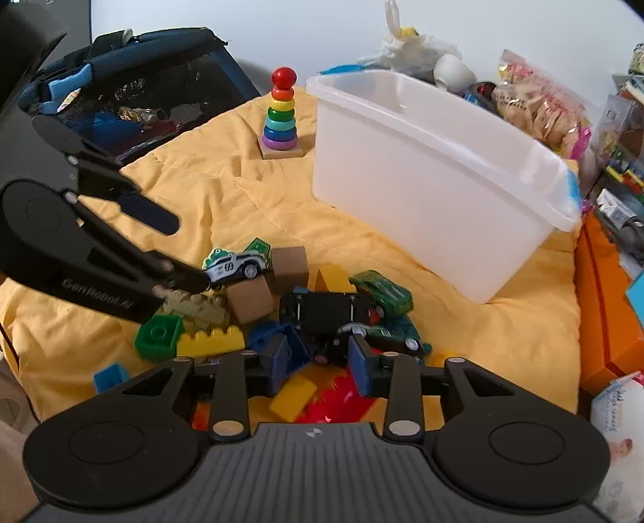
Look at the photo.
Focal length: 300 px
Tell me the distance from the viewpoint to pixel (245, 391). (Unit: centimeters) 7.2
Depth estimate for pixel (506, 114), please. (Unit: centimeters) 43.9
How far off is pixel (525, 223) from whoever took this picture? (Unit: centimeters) 19.1
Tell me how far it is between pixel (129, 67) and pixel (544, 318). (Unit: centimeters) 71.6
